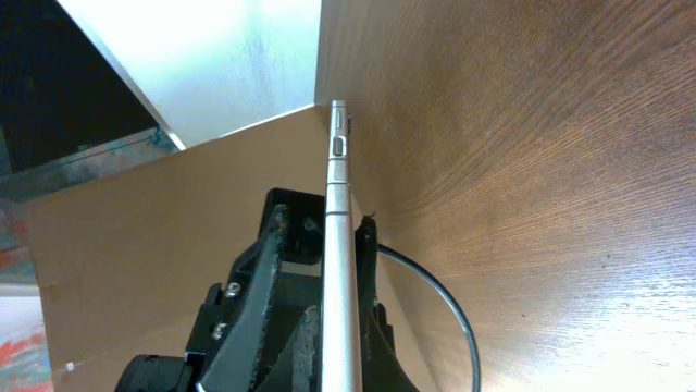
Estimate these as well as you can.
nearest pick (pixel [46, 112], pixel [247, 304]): pixel [247, 304]
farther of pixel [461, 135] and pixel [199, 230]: pixel [199, 230]
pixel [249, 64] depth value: 71.8 centimeters
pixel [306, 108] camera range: 97.8 centimeters
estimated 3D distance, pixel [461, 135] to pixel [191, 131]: 70.3 centimeters
